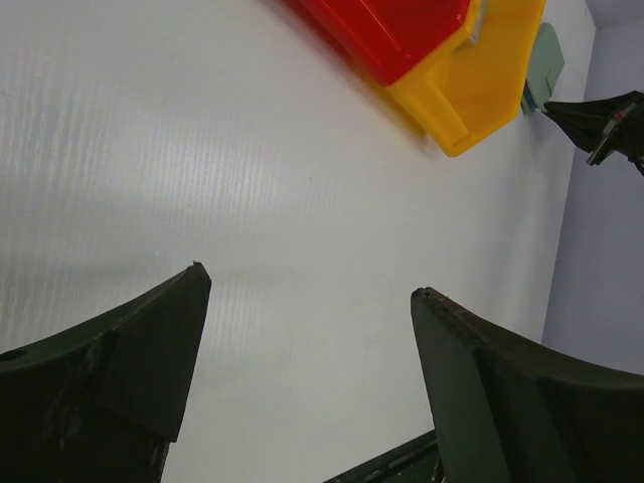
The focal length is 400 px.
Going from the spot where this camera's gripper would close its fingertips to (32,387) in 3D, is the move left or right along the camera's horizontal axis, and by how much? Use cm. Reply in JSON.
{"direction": "left", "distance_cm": 4.0}

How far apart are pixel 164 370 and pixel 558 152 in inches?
30.50

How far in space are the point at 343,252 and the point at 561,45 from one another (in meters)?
0.592

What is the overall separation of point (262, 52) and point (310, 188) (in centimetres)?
9.6

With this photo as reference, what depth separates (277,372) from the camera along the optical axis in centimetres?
29.3

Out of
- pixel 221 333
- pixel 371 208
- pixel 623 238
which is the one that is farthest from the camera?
pixel 623 238

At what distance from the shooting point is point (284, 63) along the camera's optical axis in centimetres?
26.2

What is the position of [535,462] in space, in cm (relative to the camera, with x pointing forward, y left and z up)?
(6.6, -3.6, -3.7)

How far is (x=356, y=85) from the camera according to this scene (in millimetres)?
313

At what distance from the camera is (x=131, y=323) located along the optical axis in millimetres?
98

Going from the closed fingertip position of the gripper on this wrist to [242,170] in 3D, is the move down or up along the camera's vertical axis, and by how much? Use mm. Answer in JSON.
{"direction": "up", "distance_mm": 67}

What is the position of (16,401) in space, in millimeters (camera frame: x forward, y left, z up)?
(59, 47, -24)

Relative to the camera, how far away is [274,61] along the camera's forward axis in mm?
256

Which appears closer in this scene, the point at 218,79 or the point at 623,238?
the point at 218,79

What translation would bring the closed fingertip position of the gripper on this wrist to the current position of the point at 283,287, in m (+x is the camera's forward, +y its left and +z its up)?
(0.137, 0.024, -0.011)

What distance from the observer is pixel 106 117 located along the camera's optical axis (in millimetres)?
192

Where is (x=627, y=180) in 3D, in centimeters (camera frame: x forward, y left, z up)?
(72.8, -56.6, 12.3)

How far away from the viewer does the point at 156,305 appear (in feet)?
0.372

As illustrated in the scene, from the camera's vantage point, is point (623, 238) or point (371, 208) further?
point (623, 238)

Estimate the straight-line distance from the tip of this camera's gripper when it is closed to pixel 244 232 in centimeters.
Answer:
12.1

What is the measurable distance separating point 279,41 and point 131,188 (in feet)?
0.447

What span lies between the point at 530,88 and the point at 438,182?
24.7 cm

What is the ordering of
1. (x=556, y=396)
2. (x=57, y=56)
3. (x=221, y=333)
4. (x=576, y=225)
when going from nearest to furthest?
(x=556, y=396), (x=57, y=56), (x=221, y=333), (x=576, y=225)

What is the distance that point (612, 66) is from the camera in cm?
75.9

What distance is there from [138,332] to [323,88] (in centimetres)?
24.0

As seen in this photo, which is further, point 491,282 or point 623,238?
point 623,238

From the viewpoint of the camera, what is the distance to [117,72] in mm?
193
